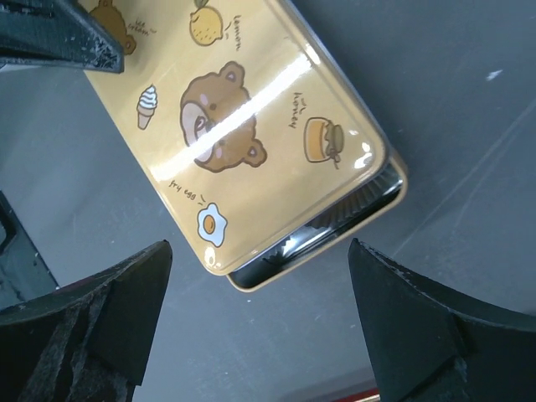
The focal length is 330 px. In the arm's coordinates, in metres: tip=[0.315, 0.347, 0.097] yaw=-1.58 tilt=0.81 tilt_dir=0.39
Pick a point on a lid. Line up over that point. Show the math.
Lid: pixel (251, 109)
Going straight down, the gripper lands at: (274, 239)
Gap right in the image ≈ -0.014 m
Gap up in the image ≈ 0.065 m
Image right, in the arm's axes = (cos(yaw), sin(yaw)) = (cos(-1.58), sin(-1.58)) = (-0.009, -1.000)
Image up, in the arm's axes = (-sin(yaw), cos(yaw)) = (1.000, -0.009)
Move = gap right · image right + gap up · image up = -0.014 · (-0.009, -1.000) + 0.065 · (1.000, -0.009) = (0.065, 0.013) m
New position = tip + move = (0.315, 0.347) + (0.065, 0.013) = (0.380, 0.360) m
Distance to move = √(0.065² + 0.013²) = 0.066 m
Already lined up (within 0.02 m)? 0.066 ≥ 0.02, so no
